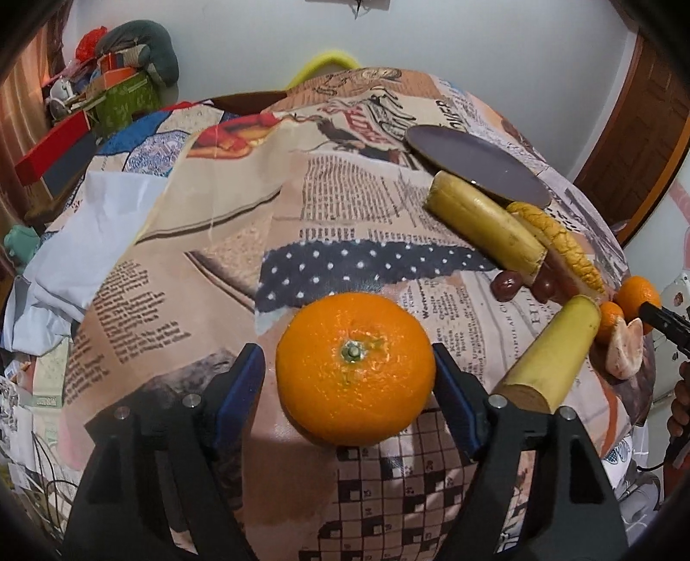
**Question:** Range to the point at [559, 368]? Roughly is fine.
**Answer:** 10 cm.

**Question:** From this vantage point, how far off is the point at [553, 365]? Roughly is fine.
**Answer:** It's 10 cm away.

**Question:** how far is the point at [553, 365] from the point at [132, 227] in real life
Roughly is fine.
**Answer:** 52 cm

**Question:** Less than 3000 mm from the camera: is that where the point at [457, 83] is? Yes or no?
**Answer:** yes

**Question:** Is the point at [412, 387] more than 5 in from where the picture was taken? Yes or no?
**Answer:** no

